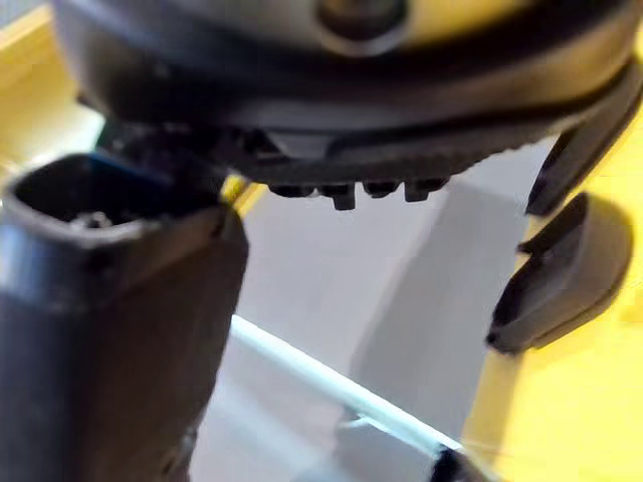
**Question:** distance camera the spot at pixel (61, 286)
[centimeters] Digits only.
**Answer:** 3.7

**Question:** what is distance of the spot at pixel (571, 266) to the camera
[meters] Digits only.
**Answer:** 0.191

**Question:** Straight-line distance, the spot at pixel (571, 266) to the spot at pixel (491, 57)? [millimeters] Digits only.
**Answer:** 205

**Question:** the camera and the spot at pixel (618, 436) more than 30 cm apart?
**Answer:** no

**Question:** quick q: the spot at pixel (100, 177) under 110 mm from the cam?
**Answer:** yes

